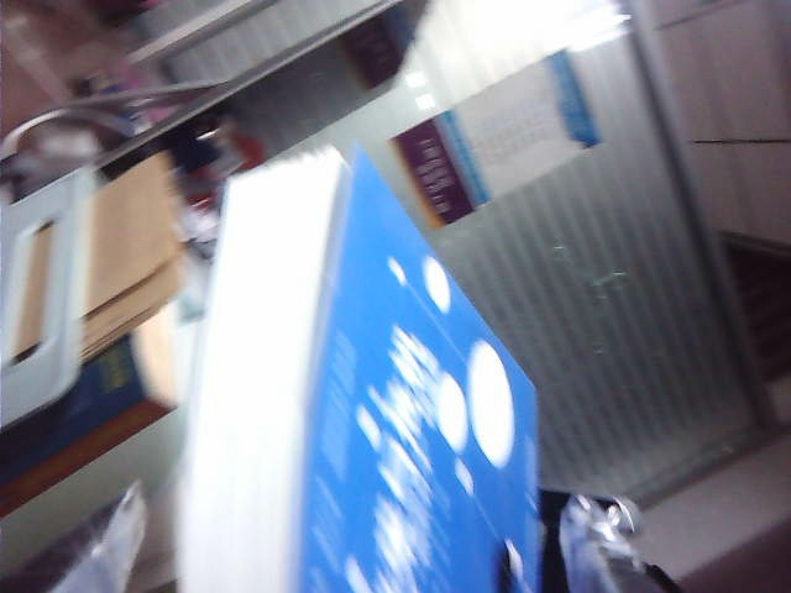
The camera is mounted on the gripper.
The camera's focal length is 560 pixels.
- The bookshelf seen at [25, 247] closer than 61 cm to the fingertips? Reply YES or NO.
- YES
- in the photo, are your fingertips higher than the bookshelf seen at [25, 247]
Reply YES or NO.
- NO
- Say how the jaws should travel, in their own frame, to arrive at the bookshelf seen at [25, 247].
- left by 25.8 cm, then down by 8.0 cm, then forward by 29.3 cm
